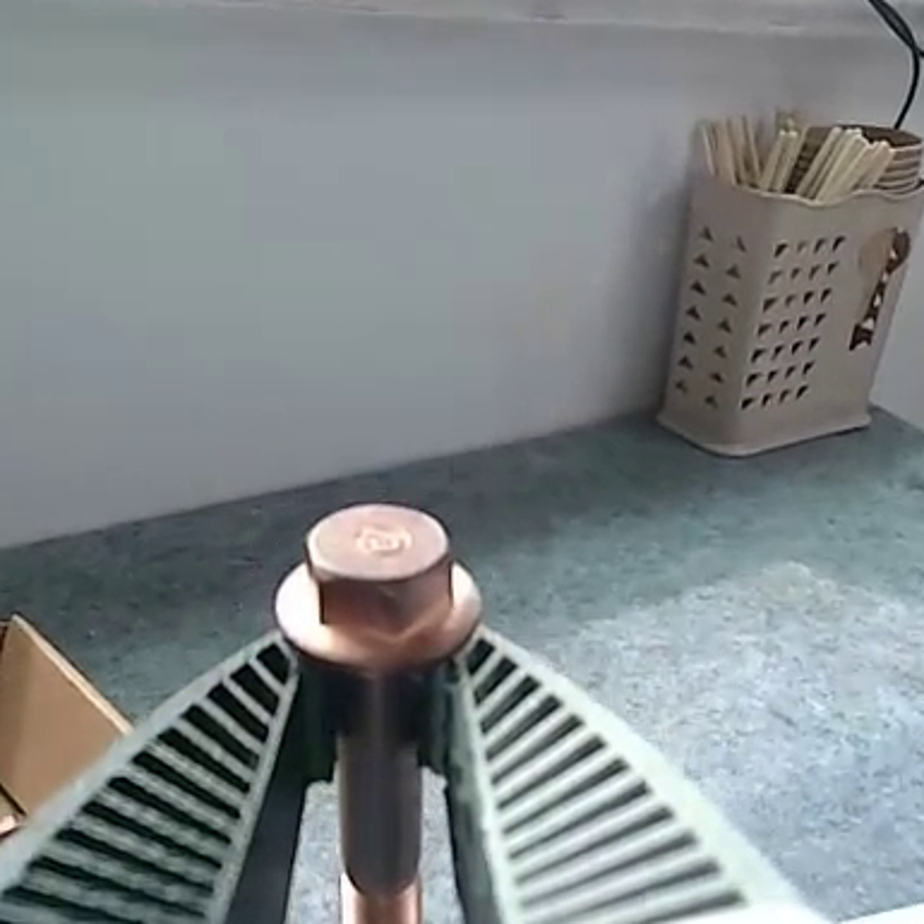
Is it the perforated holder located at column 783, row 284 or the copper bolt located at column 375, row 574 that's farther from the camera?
the perforated holder
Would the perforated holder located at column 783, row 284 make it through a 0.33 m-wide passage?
yes
